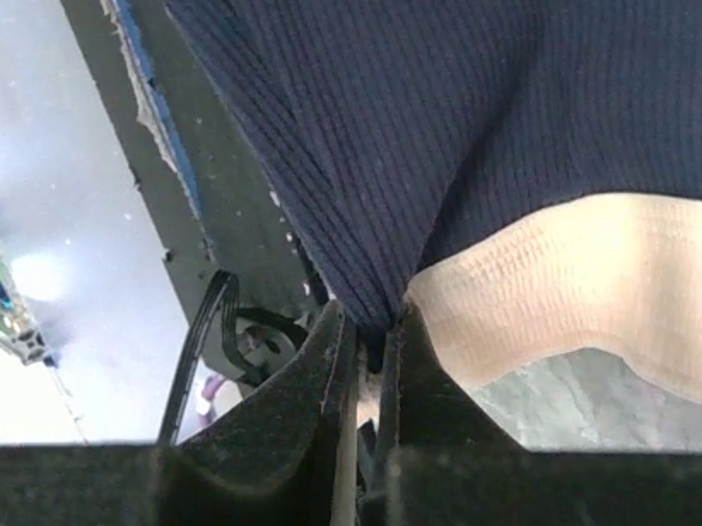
Taking 70 millimeters as the threshold, is the spot at pixel (699, 229) beyond it from the camera?
=> yes
How far away does the spot at pixel (93, 431) sit from the point where this was shot, in millimeters? Digits only.
=> 753
Where along the depth axis is the spot at pixel (403, 516), counting from the camera, in millimeters? Digits only.
=> 32
The spot at pixel (28, 82) from the spot at pixel (403, 516), distance, in millimeters? Digits only.
=> 436
